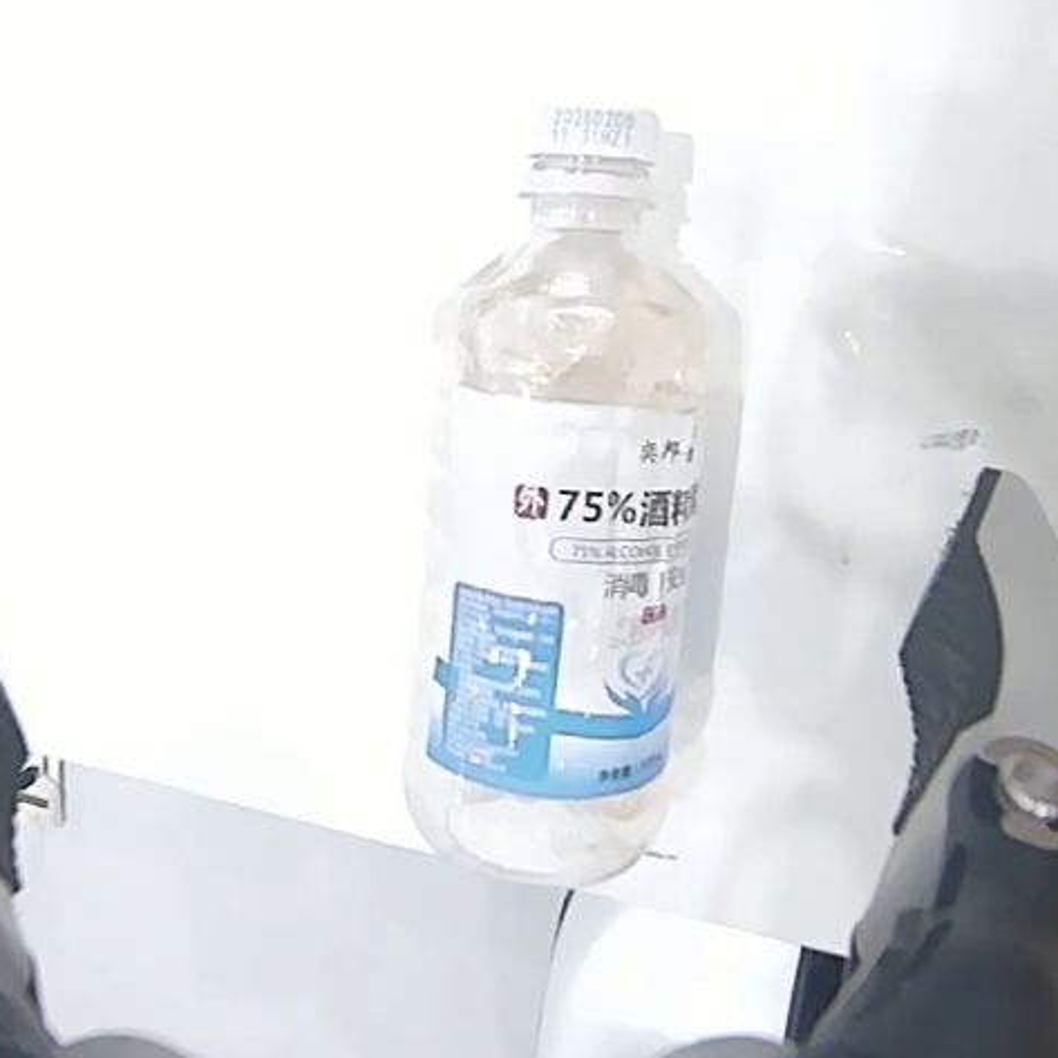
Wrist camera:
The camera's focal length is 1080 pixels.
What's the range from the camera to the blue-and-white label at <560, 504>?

0.229 m

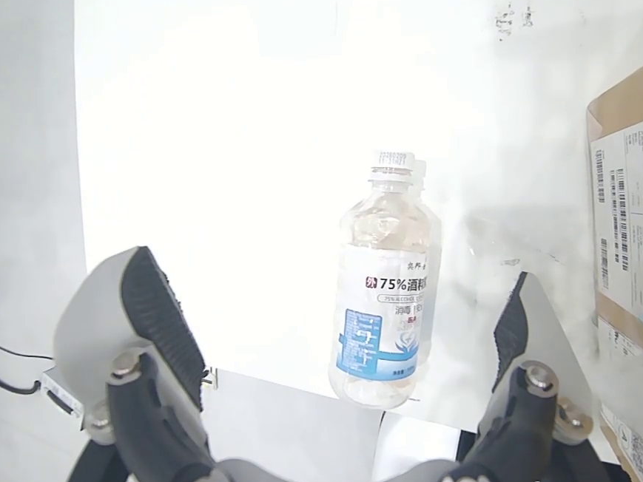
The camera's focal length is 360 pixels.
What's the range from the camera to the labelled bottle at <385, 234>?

0.229 m

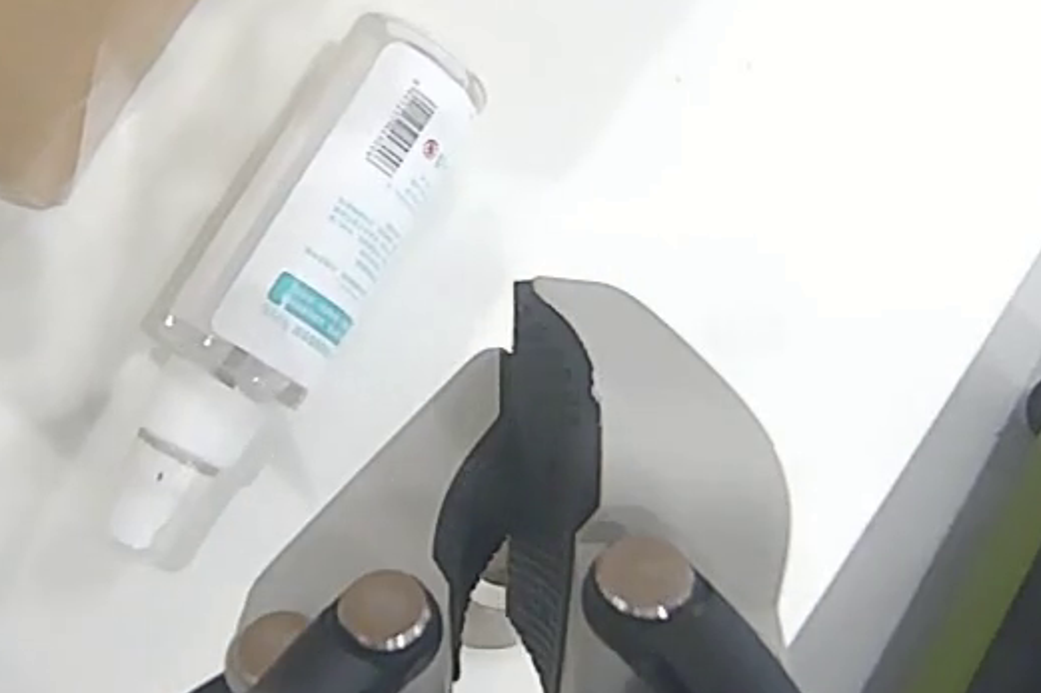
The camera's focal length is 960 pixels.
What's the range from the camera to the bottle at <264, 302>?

0.225 m

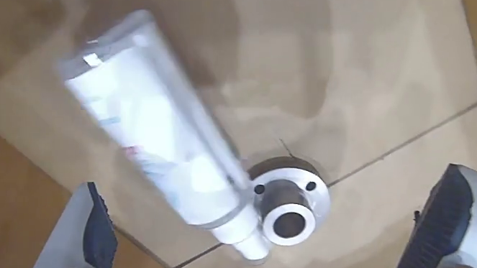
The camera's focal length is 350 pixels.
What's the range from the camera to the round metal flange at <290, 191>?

0.192 m

